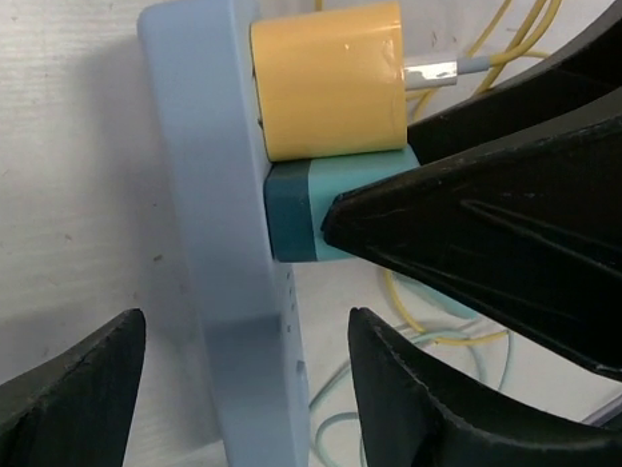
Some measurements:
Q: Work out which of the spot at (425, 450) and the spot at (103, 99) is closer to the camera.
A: The spot at (425, 450) is closer to the camera.
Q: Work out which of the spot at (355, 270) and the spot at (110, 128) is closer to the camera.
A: The spot at (110, 128) is closer to the camera.
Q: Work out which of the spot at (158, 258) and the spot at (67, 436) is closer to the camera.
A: The spot at (67, 436) is closer to the camera.
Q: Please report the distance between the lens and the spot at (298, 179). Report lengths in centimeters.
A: It's roughly 14.5 centimeters from the lens.
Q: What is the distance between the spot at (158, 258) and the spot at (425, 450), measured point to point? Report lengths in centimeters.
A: Approximately 13.7 centimeters.
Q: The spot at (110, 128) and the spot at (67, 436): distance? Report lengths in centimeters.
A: Around 11.7 centimeters.
